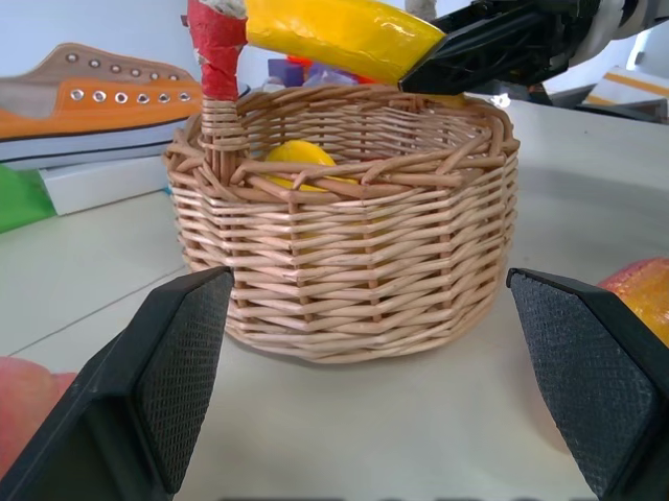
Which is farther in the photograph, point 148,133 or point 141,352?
point 148,133

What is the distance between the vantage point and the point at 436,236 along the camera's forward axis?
0.577 feet

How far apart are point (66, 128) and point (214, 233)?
27.3 cm

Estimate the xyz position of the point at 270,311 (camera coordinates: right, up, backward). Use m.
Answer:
(-0.031, -0.027, -0.196)

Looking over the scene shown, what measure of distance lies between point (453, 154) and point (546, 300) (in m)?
0.096

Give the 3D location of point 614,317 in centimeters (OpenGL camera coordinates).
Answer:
(4.9, -1.1, -7.1)

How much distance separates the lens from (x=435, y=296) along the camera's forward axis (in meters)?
0.189

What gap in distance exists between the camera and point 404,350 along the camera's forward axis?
7.91 inches

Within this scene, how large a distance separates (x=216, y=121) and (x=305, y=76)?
0.536m

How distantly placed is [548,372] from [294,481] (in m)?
0.117

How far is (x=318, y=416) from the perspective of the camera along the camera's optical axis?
187mm

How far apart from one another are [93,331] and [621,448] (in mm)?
257

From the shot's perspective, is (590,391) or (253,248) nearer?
(590,391)

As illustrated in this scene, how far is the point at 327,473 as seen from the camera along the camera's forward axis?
165 millimetres

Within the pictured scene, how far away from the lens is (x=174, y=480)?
0.228 feet

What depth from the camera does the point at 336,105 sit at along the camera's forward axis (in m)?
0.323

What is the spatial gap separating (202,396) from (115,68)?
41.6 cm

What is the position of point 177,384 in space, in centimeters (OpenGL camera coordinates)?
(-2.7, -2.3, -7.1)

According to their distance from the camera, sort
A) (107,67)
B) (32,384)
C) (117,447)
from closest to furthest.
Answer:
1. (117,447)
2. (32,384)
3. (107,67)

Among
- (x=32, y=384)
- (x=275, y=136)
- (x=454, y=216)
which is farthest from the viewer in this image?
(x=275, y=136)

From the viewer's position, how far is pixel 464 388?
0.655 ft

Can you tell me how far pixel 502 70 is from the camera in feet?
0.670

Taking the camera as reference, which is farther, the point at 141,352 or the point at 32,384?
the point at 32,384
